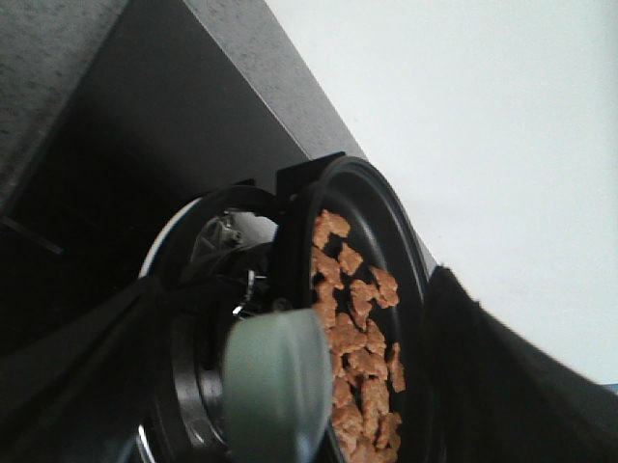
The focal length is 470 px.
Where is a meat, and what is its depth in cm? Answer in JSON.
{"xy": [396, 368], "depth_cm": 28.0}
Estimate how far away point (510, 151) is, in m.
0.50
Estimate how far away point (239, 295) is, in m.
0.17
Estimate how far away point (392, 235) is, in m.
0.29
